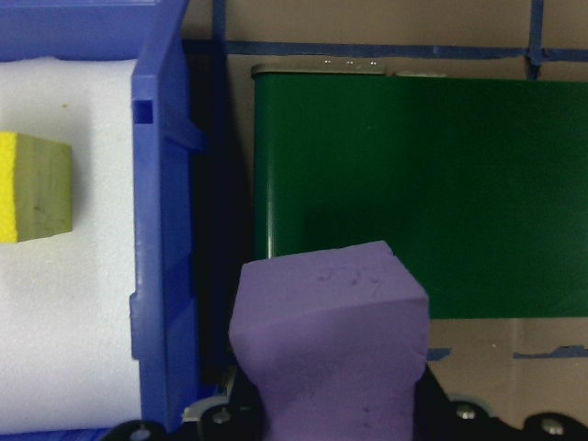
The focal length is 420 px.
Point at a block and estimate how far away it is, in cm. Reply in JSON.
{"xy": [333, 344], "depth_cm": 12.9}
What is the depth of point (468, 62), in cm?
32.6
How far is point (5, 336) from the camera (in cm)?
29.3
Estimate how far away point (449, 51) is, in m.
0.325
